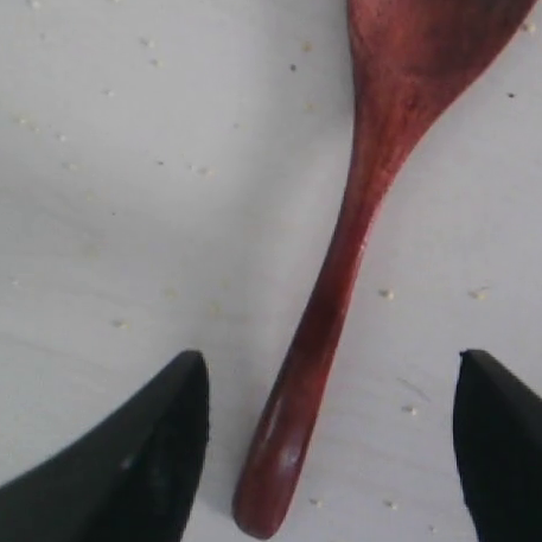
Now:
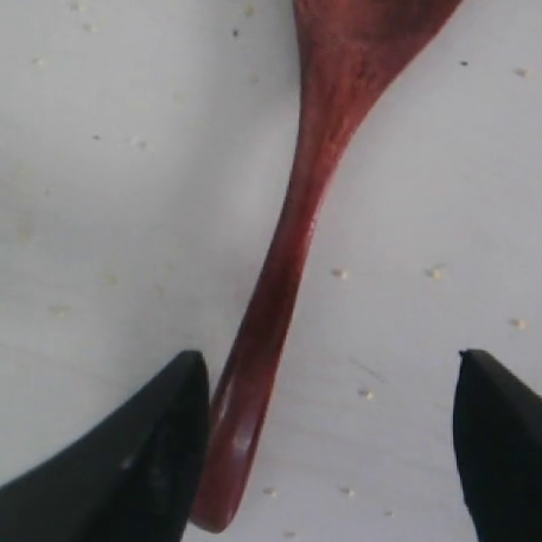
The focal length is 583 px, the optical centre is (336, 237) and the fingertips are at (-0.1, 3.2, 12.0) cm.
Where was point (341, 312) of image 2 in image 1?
[388, 331]
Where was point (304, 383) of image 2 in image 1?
[352, 399]
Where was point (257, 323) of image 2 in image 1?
[308, 338]
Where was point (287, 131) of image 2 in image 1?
[340, 158]
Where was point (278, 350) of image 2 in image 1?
[327, 365]
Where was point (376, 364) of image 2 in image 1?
[420, 382]
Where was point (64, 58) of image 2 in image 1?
[132, 90]
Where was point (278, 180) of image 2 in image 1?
[330, 205]
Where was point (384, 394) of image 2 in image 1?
[427, 411]
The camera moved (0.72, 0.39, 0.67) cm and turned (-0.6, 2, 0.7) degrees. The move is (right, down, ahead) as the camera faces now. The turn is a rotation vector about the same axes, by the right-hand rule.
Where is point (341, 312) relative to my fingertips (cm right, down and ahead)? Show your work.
In image 1: (388, 331)
Lens distortion: small
Corrected for the turn = (388, 331) rotated by (0.6, -2, -0.7) degrees = (369, 324)
Disparity in x = 369 - 341 = 28 px
Pixels from centre = 369 - 336 = 33 px
Depth = (focal length × move right - pixels from centre × move ahead) / disparity = (583 × 0.72 - 33 × 0.67) / 28 = (419.76 - 22.11) / 28 = 397.65 / 28 = 14.2 cm
Right of the camera = (x - centre x) × depth / focal length = (341 - 336) × 14.2 / 583 = 0.1 cm
Down from the camera = (y - centre y) × depth / focal length = (312 - 237) × 14.2 / 583 = 1.8 cm
From the fingertips = (right, down, depth) - fingertips = (0.1, 1.8, 14.2) - (-0.1, 3.2, 12.0) = (0.2, -1.4, 2.2) cm
Between the fingers? no
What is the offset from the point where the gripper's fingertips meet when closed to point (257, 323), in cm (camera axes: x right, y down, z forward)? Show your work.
In image 1: (308, 338)
Lens distortion: small
Corrected for the turn = (308, 338) rotated by (0.6, -2, -0.7) degrees = (289, 332)
Disparity in x = 289 - 257 = 32 px
Pixels from centre = 289 - 336 = -47 px
Depth = (focal length × move right - pixels from centre × move ahead) / disparity = (583 × 0.72 - (-47) × 0.67) / 32 = (419.76 - (-31.49)) / 32 = 451.25 / 32 = 14.1 cm
Right of the camera = (x - centre x) × depth / focal length = (257 - 336) × 14.1 / 583 = -1.9 cm
Down from the camera = (y - centre y) × depth / focal length = (323 - 237) × 14.1 / 583 = 2.1 cm
From the fingertips = (right, down, depth) - fingertips = (-1.9, 2.1, 14.1) - (-0.1, 3.2, 12.0) = (-1.8, -1.1, 2.1) cm
Between the fingers? no
